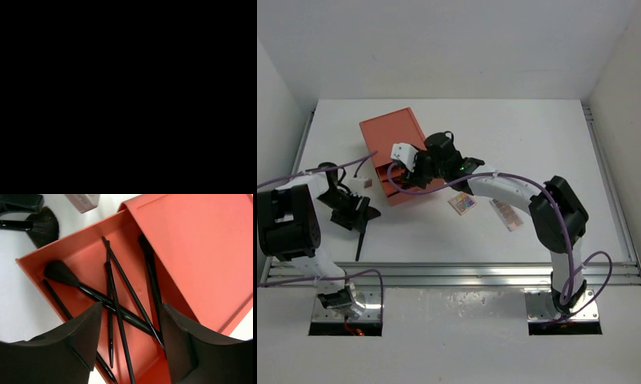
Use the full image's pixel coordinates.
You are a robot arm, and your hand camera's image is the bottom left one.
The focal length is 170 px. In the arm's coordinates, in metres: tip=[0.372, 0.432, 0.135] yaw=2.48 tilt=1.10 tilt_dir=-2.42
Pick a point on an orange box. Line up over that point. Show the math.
Orange box: at (200, 241)
Spot straight below the gripper: (112, 310)
Offset right in the picture ≈ 0.090 m
Offset up in the picture ≈ 0.079 m
Picture right, in the arm's axes = (cos(yaw), sin(yaw)) = (cos(2.48), sin(2.48)) = (-0.789, 0.614)
Picture up, in the arm's axes = (-sin(yaw), cos(yaw)) = (-0.614, -0.789)
Move = offset right × picture right + offset up × picture up = 0.090 × (-0.789, 0.614) + 0.079 × (-0.614, -0.789) = (-0.120, -0.007) m
Target = tip + move = (0.372, 0.432) + (-0.120, -0.007) = (0.252, 0.425) m
Distance to move = √((-0.120)² + (-0.007)²) = 0.120 m
Lined up already (within 0.02 m)? 0.120 ≥ 0.02, so no
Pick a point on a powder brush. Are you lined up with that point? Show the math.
Powder brush: at (62, 273)
Spot straight below the gripper: (112, 310)
Offset right in the picture ≈ -0.059 m
Offset up in the picture ≈ 0.039 m
Picture right, in the arm's axes = (cos(yaw), sin(yaw)) = (cos(2.48), sin(2.48)) = (-0.789, 0.614)
Picture up, in the arm's axes = (-sin(yaw), cos(yaw)) = (-0.614, -0.789)
Move = offset right × picture right + offset up × picture up = -0.059 × (-0.789, 0.614) + 0.039 × (-0.614, -0.789) = (0.023, -0.067) m
Target = tip + move = (0.372, 0.432) + (0.023, -0.067) = (0.395, 0.365) m
Distance to move = √(0.023² + (-0.067)²) = 0.071 m
Lined up (within 0.02 m)? 0.071 ≥ 0.02, so no
